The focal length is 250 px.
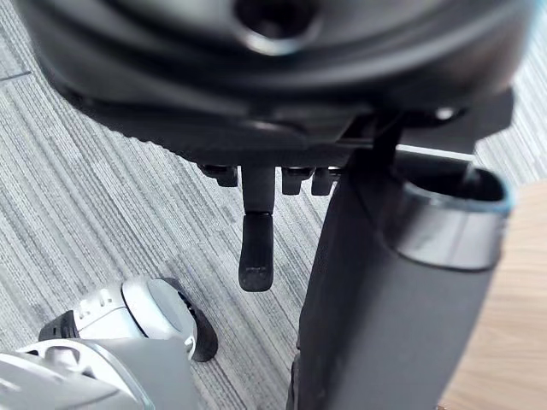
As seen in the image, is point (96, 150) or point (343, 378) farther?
point (96, 150)

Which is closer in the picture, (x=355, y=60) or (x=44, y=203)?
(x=355, y=60)

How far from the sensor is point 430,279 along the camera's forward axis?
0.04 metres

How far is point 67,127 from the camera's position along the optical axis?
504mm

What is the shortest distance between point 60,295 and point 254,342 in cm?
37.9

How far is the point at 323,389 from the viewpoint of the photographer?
6.0cm

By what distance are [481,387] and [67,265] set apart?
75.3 cm

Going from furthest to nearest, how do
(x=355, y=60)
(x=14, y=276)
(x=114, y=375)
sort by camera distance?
(x=14, y=276)
(x=114, y=375)
(x=355, y=60)

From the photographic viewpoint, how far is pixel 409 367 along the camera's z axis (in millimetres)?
47

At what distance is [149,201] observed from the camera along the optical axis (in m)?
0.54

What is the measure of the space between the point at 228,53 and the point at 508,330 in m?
0.49

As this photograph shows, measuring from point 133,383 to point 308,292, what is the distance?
16.4 cm

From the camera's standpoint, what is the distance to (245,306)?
57.6cm

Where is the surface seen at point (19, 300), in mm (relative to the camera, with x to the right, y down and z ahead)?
(-455, 140, 431)

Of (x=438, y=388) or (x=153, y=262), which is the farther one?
(x=153, y=262)

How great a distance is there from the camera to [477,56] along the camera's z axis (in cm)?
3.6

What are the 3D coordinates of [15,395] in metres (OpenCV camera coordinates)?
(-0.132, 0.087, 0.120)

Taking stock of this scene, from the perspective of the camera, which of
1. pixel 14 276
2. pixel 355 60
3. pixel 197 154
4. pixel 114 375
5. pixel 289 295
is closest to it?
pixel 355 60

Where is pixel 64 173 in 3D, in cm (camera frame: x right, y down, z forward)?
(-42.2, -8.7, 48.9)

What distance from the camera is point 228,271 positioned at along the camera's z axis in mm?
575

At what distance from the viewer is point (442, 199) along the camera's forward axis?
3.8cm

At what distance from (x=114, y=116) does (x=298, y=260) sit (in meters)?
0.62

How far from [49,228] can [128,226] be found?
0.417 ft
